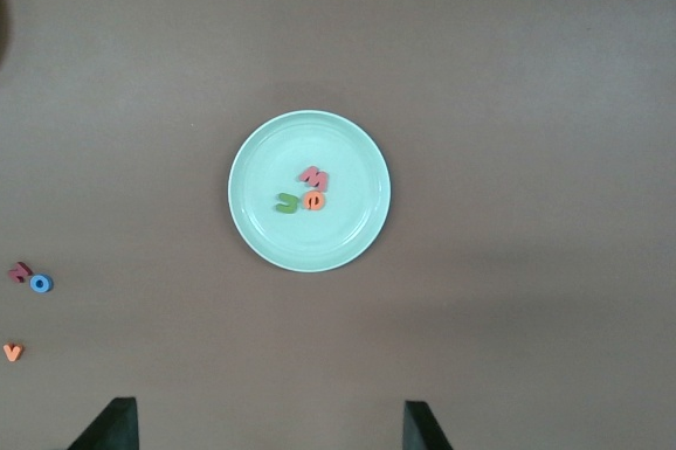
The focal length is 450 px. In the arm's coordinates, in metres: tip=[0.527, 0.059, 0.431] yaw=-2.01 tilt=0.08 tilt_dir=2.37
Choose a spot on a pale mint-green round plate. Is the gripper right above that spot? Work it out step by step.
Pale mint-green round plate: at (305, 239)
Where the gripper would land: (301, 228)
Error right in the image ≈ 0.005 m
Error up in the image ≈ -0.014 m
Image right, in the arm's axes = (cos(yaw), sin(yaw)) = (cos(-2.01), sin(-2.01)) = (-0.425, -0.905)
Image up, in the arm's axes = (-sin(yaw), cos(yaw)) = (0.905, -0.425)
Move = error right × image right + error up × image up = 0.005 × (-0.425, -0.905) + (-0.014) × (0.905, -0.425) = (-0.015, 0.001) m
Target = tip + move = (0.527, 0.059) + (-0.015, 0.001) = (0.512, 0.060) m
Distance to move = √((-0.015)² + 0.001²) = 0.015 m
Lined up (within 0.02 m)? 0.015 < 0.02, so yes
